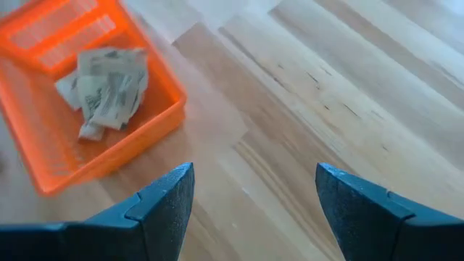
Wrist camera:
Estimate the camera's range to the orange bin at pixel x=55, y=28. Report lengths in m.
=> Approx. 0.207 m
What vertical offset, in the gripper frame, lies between the orange bin at pixel x=55, y=28 and the gripper's approach axis in m?
=> Up: 0.068 m
How far left/right must the TCP travel to sit in line with the orange bin at pixel x=55, y=28 in m?
=> Left: 0.170 m
